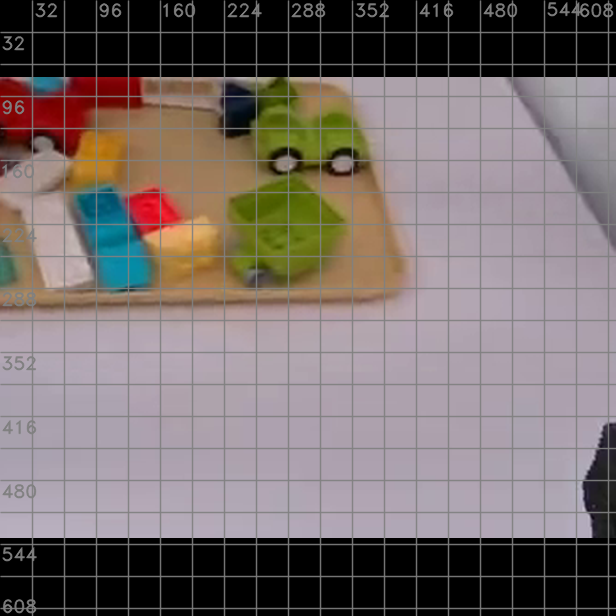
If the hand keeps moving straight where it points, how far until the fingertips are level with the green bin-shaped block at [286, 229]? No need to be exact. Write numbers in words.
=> three hundred ninety-six millimetres
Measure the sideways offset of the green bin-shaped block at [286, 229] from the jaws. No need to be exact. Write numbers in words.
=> right by twenty-seven millimetres
